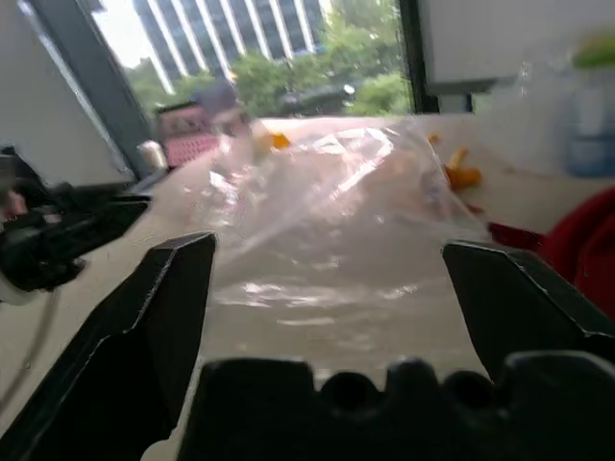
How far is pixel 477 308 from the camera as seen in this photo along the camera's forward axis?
0.282 ft

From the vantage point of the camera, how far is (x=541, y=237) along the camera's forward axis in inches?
10.97

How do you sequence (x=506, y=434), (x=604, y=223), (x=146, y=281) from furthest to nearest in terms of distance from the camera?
(x=604, y=223) > (x=146, y=281) > (x=506, y=434)

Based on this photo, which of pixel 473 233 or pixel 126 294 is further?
pixel 473 233

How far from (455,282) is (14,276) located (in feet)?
0.94

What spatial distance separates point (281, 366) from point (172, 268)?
3.1 cm

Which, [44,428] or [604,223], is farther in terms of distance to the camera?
[604,223]

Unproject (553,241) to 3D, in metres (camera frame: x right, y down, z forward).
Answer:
(0.177, 0.008, 0.265)

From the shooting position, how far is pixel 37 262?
0.852 feet

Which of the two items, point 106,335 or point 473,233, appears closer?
point 106,335

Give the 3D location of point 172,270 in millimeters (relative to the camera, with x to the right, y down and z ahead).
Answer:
(-25, 8, 73)

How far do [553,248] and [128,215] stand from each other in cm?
30.5

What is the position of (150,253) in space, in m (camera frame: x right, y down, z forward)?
(-0.031, 0.005, 0.077)

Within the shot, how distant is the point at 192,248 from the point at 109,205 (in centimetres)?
22.9

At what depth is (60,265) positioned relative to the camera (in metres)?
0.27

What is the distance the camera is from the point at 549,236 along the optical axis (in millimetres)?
273

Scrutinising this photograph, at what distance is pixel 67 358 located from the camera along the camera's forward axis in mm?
56

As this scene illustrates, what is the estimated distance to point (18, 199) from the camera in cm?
27.3

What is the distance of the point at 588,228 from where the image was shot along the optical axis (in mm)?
272

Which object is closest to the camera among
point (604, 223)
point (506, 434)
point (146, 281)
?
point (506, 434)

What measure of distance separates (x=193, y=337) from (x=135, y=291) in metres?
0.02

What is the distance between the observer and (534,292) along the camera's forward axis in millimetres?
67

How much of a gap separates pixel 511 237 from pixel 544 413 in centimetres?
27.3
